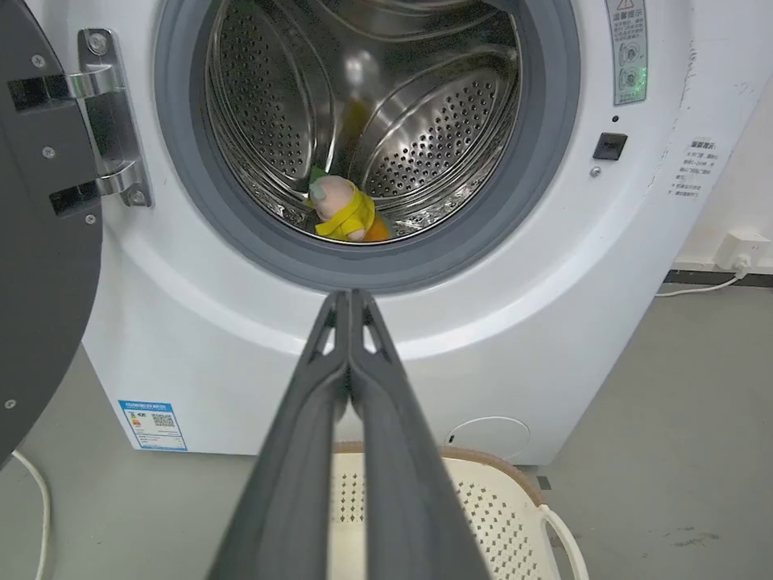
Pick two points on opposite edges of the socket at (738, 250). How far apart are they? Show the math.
Actual size ≈ 11.0 cm
Edges: (721, 242), (759, 261)
Size in pixels = √((759 − 721)² + (261 − 242)²) = 42 px
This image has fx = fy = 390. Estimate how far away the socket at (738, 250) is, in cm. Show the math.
Depth = focal length × actual size ÷ size in pixels = 390 × 11.0 ÷ 42 = 102.1 cm
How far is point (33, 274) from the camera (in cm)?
28.1
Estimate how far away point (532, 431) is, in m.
0.523
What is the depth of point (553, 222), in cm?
36.9
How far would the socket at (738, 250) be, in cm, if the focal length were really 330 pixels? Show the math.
Depth = focal length × actual size ÷ size in pixels = 330 × 11.0 ÷ 42 = 86.4 cm
